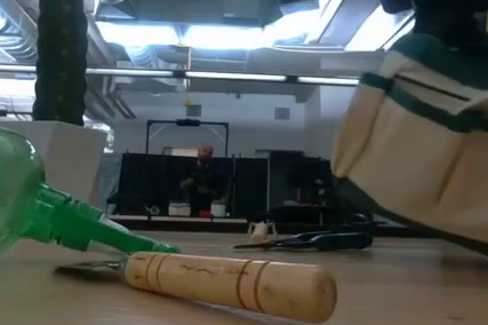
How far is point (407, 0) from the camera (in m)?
0.418
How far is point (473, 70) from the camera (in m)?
0.424
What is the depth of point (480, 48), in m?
0.397
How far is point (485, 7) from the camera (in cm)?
37.1
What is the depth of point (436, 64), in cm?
45.1
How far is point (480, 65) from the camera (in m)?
0.412
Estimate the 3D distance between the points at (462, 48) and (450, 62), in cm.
1.9
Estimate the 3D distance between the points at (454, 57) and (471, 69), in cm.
2.3
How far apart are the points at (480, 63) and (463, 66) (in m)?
0.021
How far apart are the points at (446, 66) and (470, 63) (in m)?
0.024
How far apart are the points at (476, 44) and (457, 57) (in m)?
0.022
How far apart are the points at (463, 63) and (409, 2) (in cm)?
9.4
